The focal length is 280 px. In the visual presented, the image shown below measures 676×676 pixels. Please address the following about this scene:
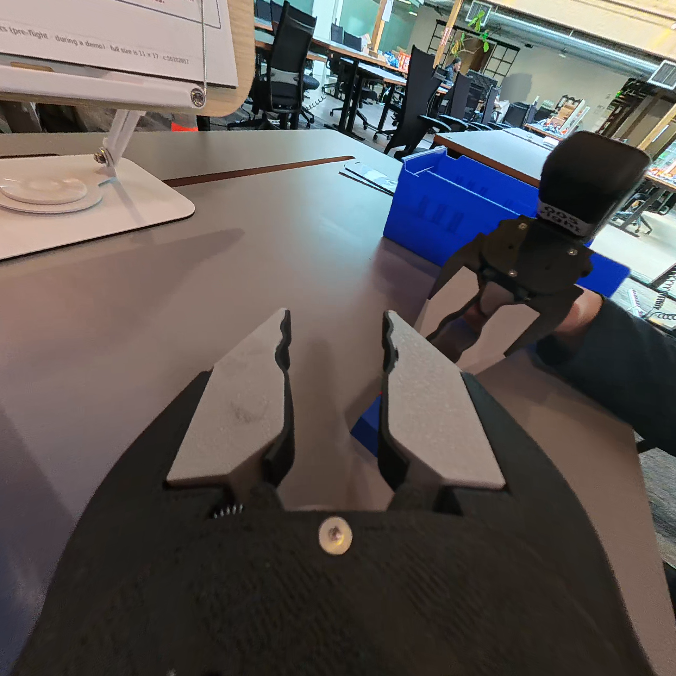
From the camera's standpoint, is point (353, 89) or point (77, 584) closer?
point (77, 584)

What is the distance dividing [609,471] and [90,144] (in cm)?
68.3

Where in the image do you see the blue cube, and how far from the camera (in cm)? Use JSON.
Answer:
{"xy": [367, 424], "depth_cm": 18.2}

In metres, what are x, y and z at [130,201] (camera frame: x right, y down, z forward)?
(-0.228, -0.149, 0.310)

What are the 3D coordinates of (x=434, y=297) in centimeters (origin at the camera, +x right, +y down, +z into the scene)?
(8.2, -3.4, 23.9)

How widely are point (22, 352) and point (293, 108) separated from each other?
343.5 centimetres

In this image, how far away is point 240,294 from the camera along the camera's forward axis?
0.870 ft

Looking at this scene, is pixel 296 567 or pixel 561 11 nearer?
pixel 296 567

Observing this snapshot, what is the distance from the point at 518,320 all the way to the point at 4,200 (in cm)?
44.5

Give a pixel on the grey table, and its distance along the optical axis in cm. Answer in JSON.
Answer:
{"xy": [256, 256], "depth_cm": 31.1}

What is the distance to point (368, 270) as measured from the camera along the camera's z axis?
0.354m

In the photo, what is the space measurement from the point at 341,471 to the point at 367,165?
691mm

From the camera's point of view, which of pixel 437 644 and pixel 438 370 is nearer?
pixel 437 644

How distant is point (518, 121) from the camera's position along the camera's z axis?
15.932 feet

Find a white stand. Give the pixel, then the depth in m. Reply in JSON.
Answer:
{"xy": [91, 205], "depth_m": 0.282}

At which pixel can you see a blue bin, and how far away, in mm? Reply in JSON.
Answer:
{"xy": [457, 216], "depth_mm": 356}

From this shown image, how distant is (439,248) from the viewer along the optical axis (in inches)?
15.58

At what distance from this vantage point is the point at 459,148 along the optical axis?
1506 mm

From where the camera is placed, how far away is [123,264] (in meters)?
0.250

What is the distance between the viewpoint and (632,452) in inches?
10.30

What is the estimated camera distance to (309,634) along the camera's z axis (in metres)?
0.040
